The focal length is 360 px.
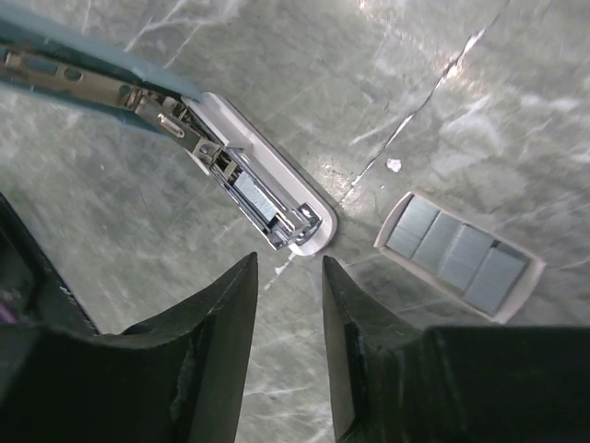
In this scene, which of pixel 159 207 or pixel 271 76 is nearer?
pixel 271 76

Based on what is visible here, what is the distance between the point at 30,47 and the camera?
0.135 m

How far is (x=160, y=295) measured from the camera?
0.251m

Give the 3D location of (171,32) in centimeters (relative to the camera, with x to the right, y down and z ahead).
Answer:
(-7.7, -11.0, 21.2)

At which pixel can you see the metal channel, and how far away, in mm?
(253, 197), 172 mm

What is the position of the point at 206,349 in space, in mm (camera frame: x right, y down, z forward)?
(-20, 27, 74)

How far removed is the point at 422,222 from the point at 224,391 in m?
0.104

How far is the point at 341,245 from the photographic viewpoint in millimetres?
182

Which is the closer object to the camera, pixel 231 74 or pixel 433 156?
pixel 433 156

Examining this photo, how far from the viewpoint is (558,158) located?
0.135m

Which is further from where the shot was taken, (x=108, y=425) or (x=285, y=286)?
(x=285, y=286)

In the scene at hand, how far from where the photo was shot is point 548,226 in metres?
0.140

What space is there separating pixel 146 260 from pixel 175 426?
0.677ft

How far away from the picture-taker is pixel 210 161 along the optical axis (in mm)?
178

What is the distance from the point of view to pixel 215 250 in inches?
8.72

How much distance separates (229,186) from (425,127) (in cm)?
9.4

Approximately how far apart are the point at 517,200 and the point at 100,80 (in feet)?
0.594

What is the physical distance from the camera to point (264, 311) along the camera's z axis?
21.1 cm
